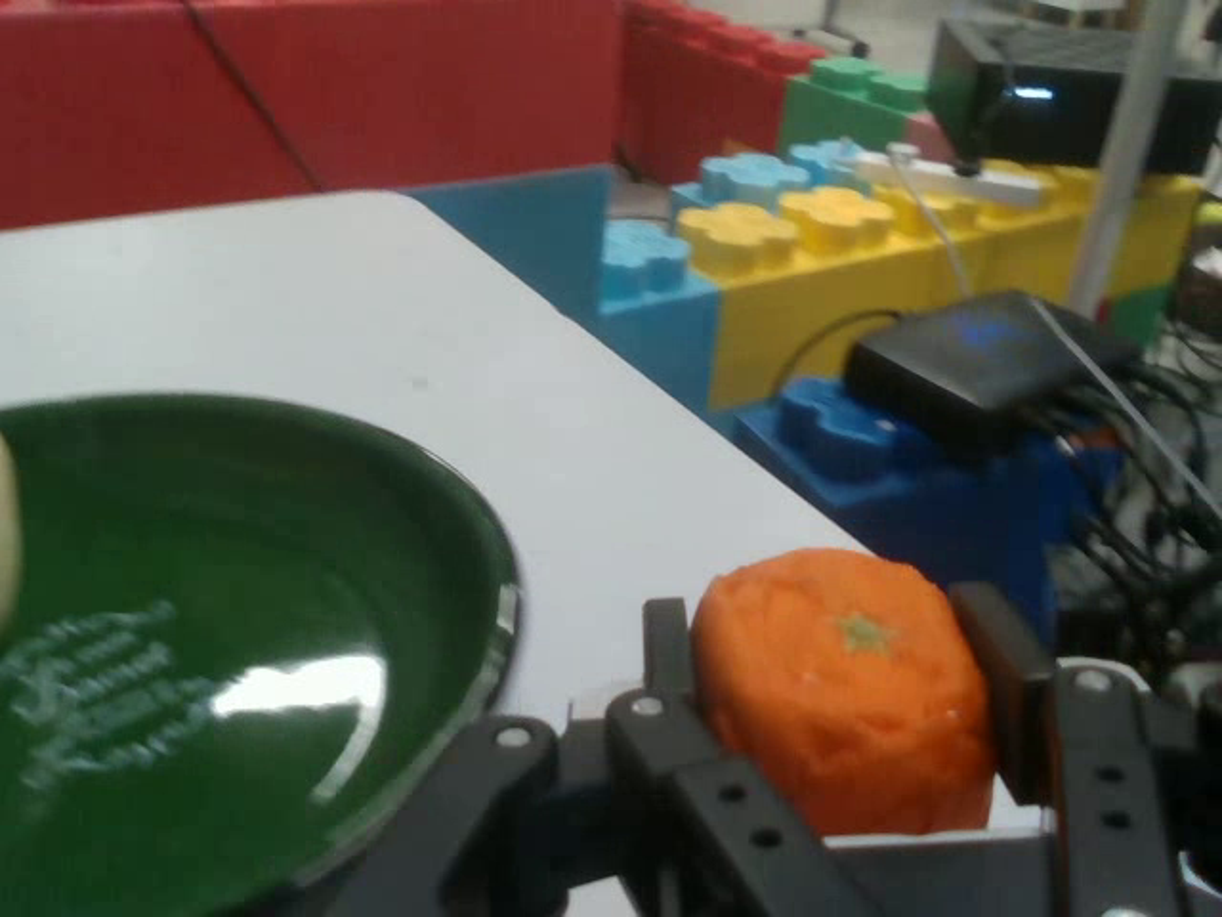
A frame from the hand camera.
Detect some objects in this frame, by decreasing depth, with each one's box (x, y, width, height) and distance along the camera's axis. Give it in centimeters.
red toy block: [621, 0, 204, 183], 234.5 cm
green toy block: [779, 57, 147, 98], 196.7 cm
red toy block: [905, 111, 52, 51], 176.9 cm
green toy block: [1107, 285, 65, 61], 173.4 cm
blue toy block: [789, 139, 84, 58], 148.7 cm
black electronic box: [928, 19, 294, 155], 148.6 cm
white power strip: [852, 151, 192, 57], 140.8 cm
blue toy block: [670, 153, 141, 65], 140.4 cm
yellow toy block: [676, 187, 269, 222], 130.1 cm
metal pole: [1067, 0, 121, 317], 123.0 cm
blue toy block: [592, 220, 128, 196], 115.6 cm
blue toy block: [403, 166, 208, 161], 103.2 cm
blue toy block: [733, 378, 388, 266], 88.2 cm
red toy block: [0, 0, 621, 227], 78.7 cm
green plate: [0, 395, 519, 522], 32.0 cm

